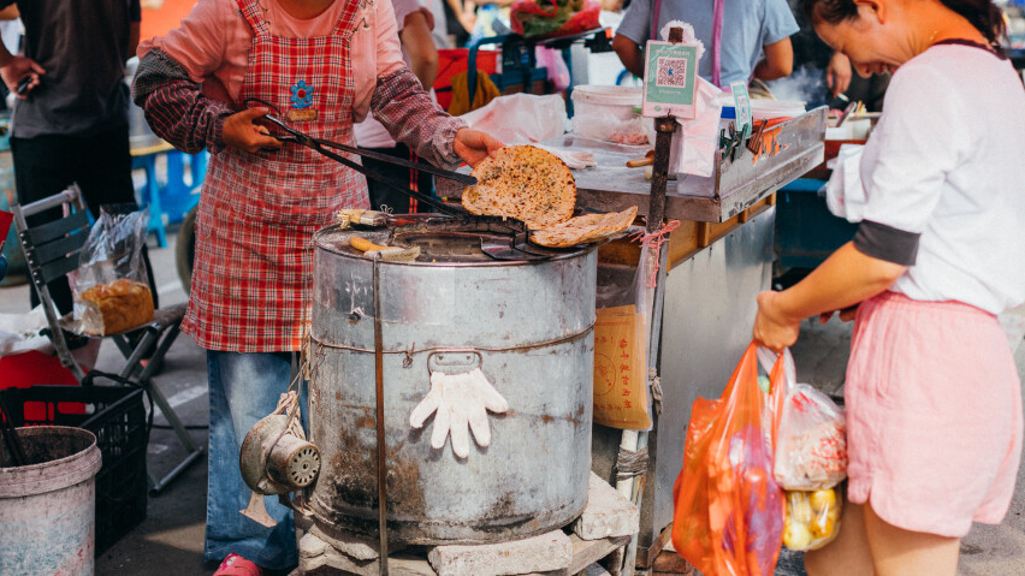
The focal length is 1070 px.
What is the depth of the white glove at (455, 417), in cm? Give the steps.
Endpoints: (479, 367), (435, 448)
Actual span ≈ 16.9 cm
Span in the image = √((479 − 435)² + (448 − 367)²) = 92 px
Distance from the camera = focal length × actual span ÷ span in the image = 1070 × 16.9 ÷ 92 = 196.6 cm
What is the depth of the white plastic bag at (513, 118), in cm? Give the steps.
Endpoints: (460, 116), (565, 112)
Actual span ≈ 33.6 cm
Span in the image = √((565 − 460)² + (116 − 112)²) = 105 px
Distance from the camera = focal length × actual span ÷ span in the image = 1070 × 33.6 ÷ 105 = 342.4 cm
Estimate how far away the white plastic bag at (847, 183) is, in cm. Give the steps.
Endpoints: (850, 144), (850, 222)
Actual span ≈ 15.3 cm
Span in the image = 222 − 144 = 78 px
Distance from the camera = focal length × actual span ÷ span in the image = 1070 × 15.3 ÷ 78 = 209.9 cm
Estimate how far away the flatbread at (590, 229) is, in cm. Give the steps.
Endpoints: (529, 238), (635, 217)
Actual span ≈ 22.2 cm
Span in the image = √((635 − 529)² + (238 − 217)²) = 108 px
Distance from the camera = focal length × actual span ÷ span in the image = 1070 × 22.2 ÷ 108 = 219.9 cm
